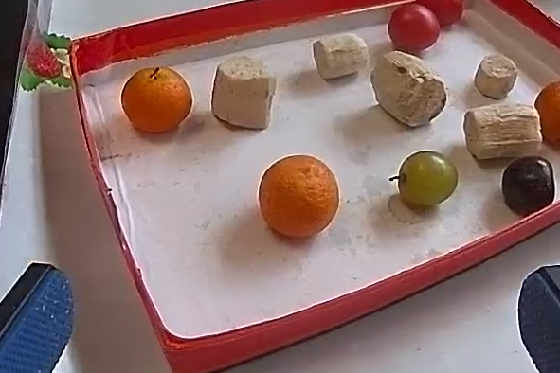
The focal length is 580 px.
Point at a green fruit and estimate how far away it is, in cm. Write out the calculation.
Position in the image: (427, 179)
Edges: (398, 188), (456, 169)
Size in the image = √((456 − 398)² + (188 − 169)²) = 61 px
Physical size ≈ 2.8 cm
Depth = focal length × physical size ÷ size in the image = 580 × 2.8 ÷ 61 = 26.6 cm
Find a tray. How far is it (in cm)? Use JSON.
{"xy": [227, 293], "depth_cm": 22.6}
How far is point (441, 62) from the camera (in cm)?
36.8
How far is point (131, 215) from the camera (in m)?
0.256
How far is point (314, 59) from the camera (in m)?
0.363
